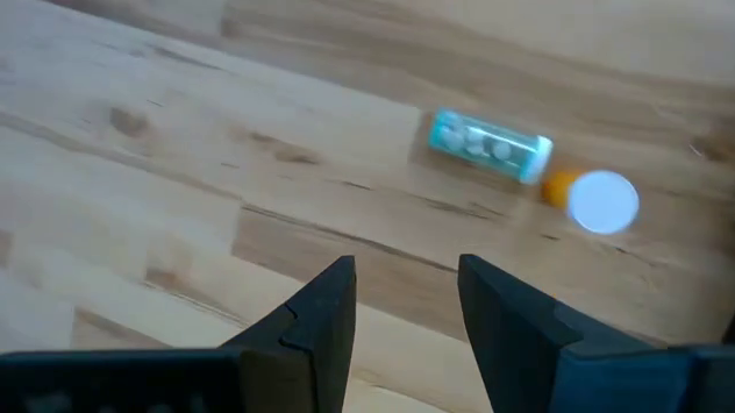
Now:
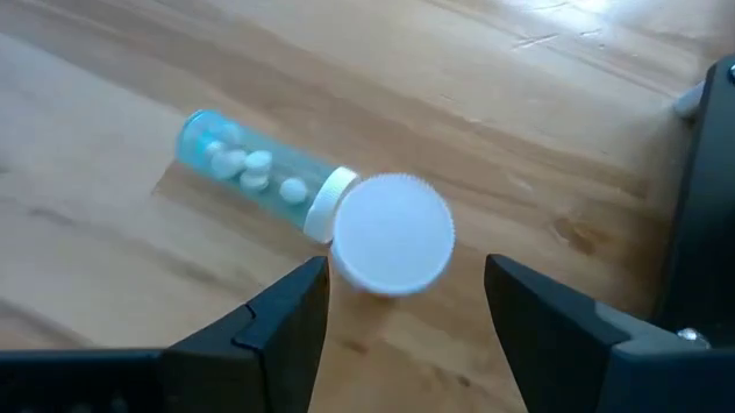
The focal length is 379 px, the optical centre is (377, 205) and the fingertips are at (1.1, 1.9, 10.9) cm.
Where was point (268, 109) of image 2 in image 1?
[469, 92]
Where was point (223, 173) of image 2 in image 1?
[454, 147]
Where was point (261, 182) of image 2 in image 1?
[481, 149]
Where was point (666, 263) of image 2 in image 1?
out of view
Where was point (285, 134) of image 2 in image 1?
[485, 109]
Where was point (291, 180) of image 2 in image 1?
[500, 146]
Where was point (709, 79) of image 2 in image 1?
out of view
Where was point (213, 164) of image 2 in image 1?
[446, 143]
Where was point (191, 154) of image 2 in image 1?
[433, 139]
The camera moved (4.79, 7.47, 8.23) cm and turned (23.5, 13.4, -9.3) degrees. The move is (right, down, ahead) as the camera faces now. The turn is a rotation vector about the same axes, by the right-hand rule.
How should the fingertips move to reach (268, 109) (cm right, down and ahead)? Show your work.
Match in image 1: (469, 92)
Lens distortion: small
With the camera's turn undone = (469, 92) rotated by (-23.5, -13.4, 9.3) degrees = (380, 260)
Disparity in y = 260 - 109 = 151 px
Pixels from centre = 260 - 205 = 55 px
Depth = (focal length * move down - pixels from centre * move ahead) / disparity = (379 * 7.47 - 55 * 8.23) / 151 = (2831.13 - 452.65) / 151 = 2378.48 / 151 = 15.8 cm
Right of the camera = (x - centre x) * depth / focal length = (268 - 377) * 15.8 / 379 = -4.5 cm
Down from the camera = (y - centre y) * depth / focal length = (109 - 205) * 15.8 / 379 = -4.0 cm
From the fingertips = (right, down, depth) - fingertips = (-4.5, -4.0, 15.8) - (1.1, 1.9, 10.9) = (-5.6, -5.9, 4.9) cm
Between the fingers? no
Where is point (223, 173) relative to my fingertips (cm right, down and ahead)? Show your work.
Match in image 1: (454, 147)
Lens distortion: small
With the camera's turn undone = (454, 147) rotated by (-23.5, -13.4, 9.3) degrees = (360, 311)
Disparity in y = 311 - 173 = 138 px
Pixels from centre = 311 - 205 = 106 px
Depth = (focal length * move down - pixels from centre * move ahead) / disparity = (379 * 7.47 - 106 * 8.23) / 138 = (2831.13 - 872.38) / 138 = 1958.75 / 138 = 14.2 cm
Right of the camera = (x - centre x) * depth / focal length = (223 - 377) * 14.2 / 379 = -5.8 cm
Down from the camera = (y - centre y) * depth / focal length = (173 - 205) * 14.2 / 379 = -1.2 cm
From the fingertips = (right, down, depth) - fingertips = (-5.8, -1.2, 14.2) - (1.1, 1.9, 10.9) = (-6.9, -3.1, 3.3) cm
Between the fingers? no
